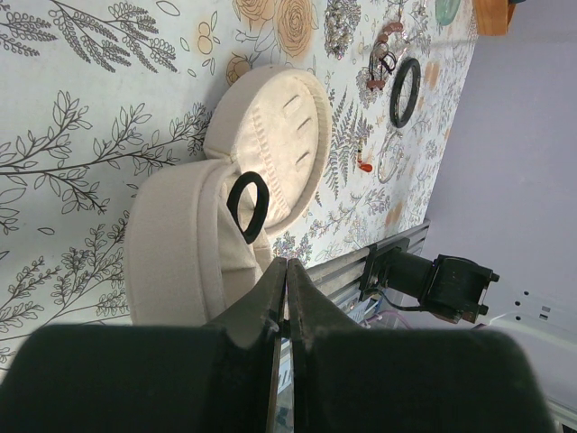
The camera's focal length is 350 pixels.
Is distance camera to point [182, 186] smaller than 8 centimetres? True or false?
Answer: False.
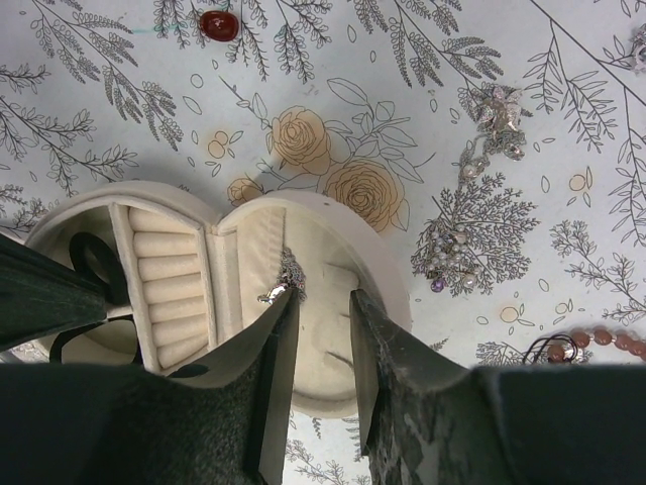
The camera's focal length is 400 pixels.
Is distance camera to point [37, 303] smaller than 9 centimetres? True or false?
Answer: False.
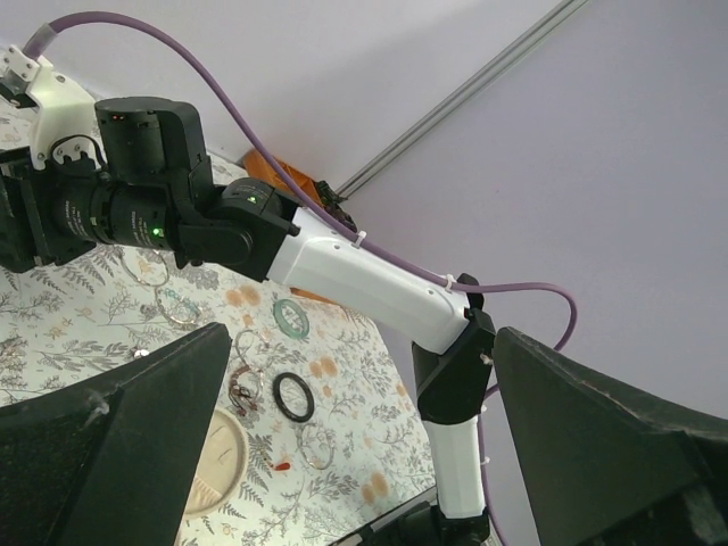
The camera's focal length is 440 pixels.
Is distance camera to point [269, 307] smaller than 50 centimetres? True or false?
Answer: False.
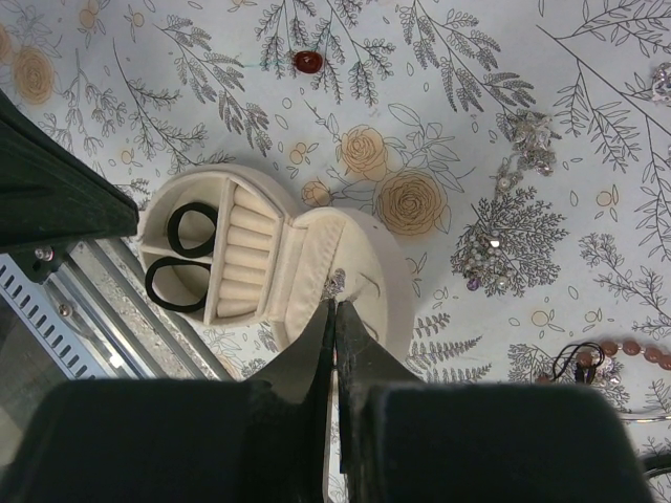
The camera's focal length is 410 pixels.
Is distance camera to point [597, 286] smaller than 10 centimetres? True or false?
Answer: False.
